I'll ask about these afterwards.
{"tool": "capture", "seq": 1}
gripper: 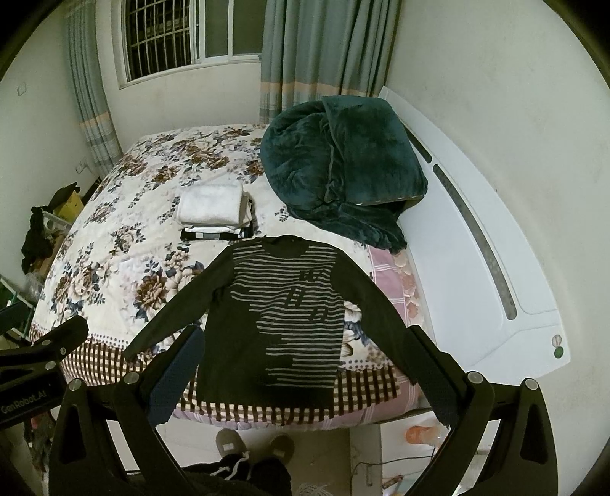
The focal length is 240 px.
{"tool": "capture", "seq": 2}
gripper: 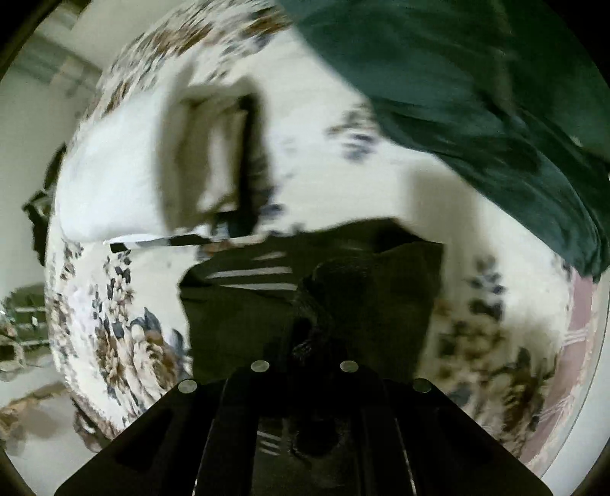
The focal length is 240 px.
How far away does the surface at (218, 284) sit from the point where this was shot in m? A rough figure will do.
0.30
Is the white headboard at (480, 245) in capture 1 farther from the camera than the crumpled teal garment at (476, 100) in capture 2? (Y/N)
Y.
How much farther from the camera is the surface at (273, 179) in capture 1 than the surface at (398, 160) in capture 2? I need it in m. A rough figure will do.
0.74
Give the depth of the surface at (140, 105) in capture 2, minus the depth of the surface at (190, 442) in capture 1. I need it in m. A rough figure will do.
-0.56
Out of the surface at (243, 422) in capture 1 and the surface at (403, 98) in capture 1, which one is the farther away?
surface at (403, 98) in capture 1
